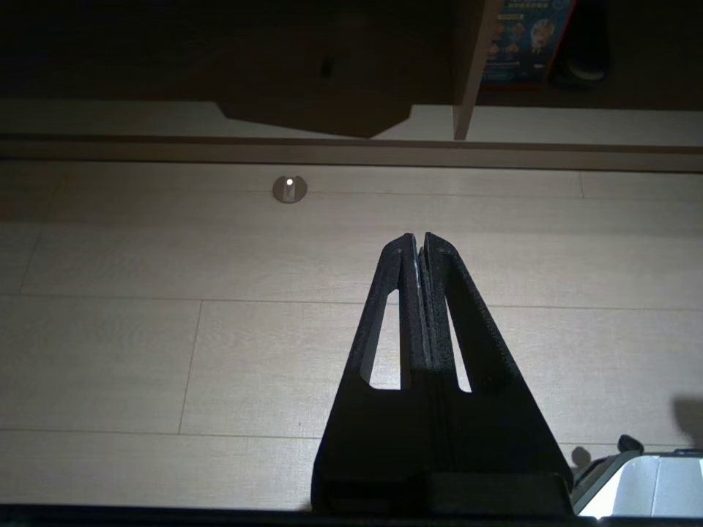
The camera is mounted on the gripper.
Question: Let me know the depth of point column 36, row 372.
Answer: About 0.721 meters.

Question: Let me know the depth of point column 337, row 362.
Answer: About 0.697 meters.

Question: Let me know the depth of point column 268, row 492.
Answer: About 0.632 meters.

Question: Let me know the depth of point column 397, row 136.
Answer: About 0.763 meters.

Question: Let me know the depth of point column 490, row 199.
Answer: About 0.790 meters.

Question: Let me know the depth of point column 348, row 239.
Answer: About 0.775 meters.

